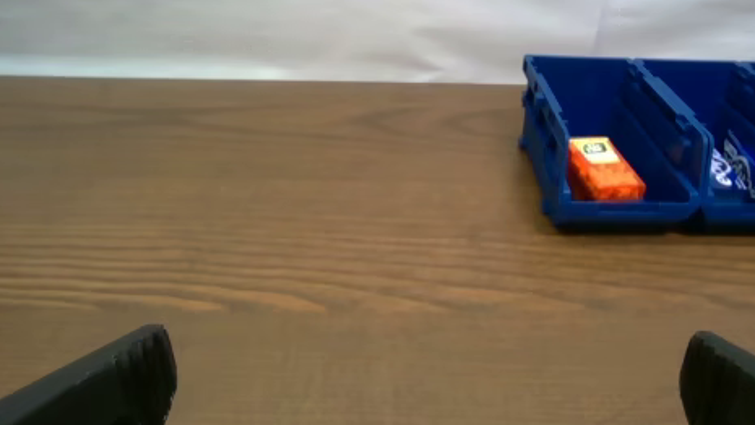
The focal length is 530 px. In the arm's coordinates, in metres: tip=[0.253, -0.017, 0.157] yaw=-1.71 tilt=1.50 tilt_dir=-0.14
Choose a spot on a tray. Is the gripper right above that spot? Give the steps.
Tray: pixel (624, 214)
Going straight down, the gripper lands: below the image
Offset right in the image: about 0.134 m
Offset up in the image: about 0.242 m
Image right, in the arm's axes = (cos(yaw), sin(yaw)) = (cos(-1.71), sin(-1.71)) = (-0.139, -0.990)
Image up, in the arm's axes = (-sin(yaw), cos(yaw)) = (0.990, -0.139)
Move = offset right * image right + offset up * image up = 0.134 * (-0.139, -0.990) + 0.242 * (0.990, -0.139) = (0.221, -0.166) m
New position = tip + move = (0.253, -0.017) + (0.221, -0.166) = (0.474, -0.183) m
Distance to move = sqrt(0.221^2 + (-0.166)^2) = 0.276 m
Lined up (within 0.02 m)? 0.276 >= 0.02, so no
